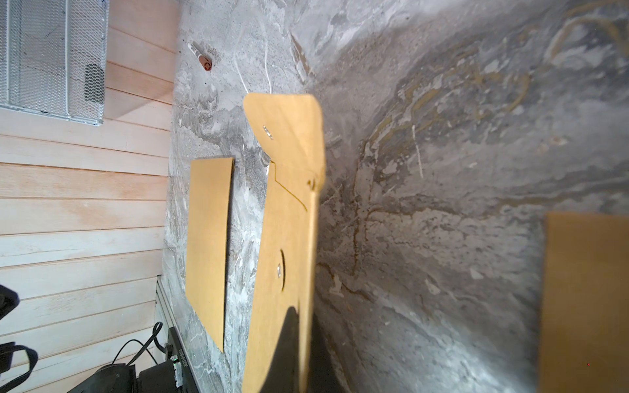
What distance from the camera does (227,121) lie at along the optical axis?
0.297m

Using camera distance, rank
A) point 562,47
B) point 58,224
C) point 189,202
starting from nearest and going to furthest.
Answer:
point 562,47
point 189,202
point 58,224

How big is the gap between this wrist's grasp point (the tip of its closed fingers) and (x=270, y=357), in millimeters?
42

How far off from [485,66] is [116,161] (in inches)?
27.28

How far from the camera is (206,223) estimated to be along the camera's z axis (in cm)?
33.7

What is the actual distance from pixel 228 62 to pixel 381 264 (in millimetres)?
308

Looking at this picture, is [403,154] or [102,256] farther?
[102,256]

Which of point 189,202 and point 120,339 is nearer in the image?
point 189,202

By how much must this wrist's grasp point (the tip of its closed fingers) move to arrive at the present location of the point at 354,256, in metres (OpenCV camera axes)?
(0.033, -0.013, 0.045)

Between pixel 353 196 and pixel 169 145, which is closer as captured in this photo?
pixel 353 196

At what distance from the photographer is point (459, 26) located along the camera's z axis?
0.101m

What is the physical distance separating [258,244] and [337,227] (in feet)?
0.358

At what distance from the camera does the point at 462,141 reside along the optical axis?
0.326 feet

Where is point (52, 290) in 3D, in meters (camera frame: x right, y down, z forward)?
(-0.575, 0.209, 0.506)

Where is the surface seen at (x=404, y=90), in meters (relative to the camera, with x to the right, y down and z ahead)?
(0.056, -0.053, 0.120)

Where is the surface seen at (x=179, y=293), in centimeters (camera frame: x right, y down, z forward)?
(-25.6, 19.6, 46.2)

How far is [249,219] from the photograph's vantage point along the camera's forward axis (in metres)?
0.247

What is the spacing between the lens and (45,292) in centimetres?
50.0

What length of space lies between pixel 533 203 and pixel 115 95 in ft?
2.347

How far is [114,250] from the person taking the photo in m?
0.565

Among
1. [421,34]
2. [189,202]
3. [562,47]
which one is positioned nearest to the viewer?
[562,47]

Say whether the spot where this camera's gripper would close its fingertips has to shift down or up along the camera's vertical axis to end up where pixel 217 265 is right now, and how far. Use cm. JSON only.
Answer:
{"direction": "down", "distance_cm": 3.9}

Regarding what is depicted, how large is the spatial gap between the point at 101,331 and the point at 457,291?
2.704ft

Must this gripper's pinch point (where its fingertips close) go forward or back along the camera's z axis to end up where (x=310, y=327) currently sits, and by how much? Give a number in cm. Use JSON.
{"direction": "back", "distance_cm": 1.9}

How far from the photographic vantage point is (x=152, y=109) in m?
0.563

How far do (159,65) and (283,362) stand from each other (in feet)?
2.294

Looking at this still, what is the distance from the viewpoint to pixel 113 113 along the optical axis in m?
0.519
